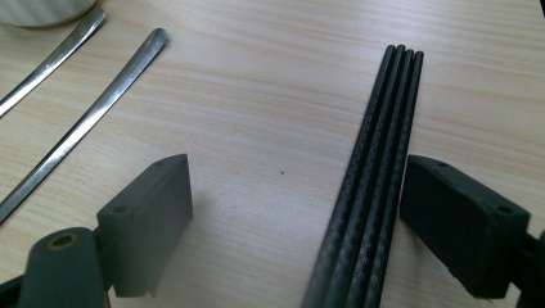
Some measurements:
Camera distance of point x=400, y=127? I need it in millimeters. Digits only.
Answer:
119
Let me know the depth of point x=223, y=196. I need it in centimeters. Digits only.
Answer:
10.6
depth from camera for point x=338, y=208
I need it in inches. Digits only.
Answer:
4.0
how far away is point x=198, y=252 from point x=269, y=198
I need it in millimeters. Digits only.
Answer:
31
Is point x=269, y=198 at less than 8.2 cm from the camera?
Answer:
no
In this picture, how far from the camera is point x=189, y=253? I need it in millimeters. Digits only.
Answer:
96
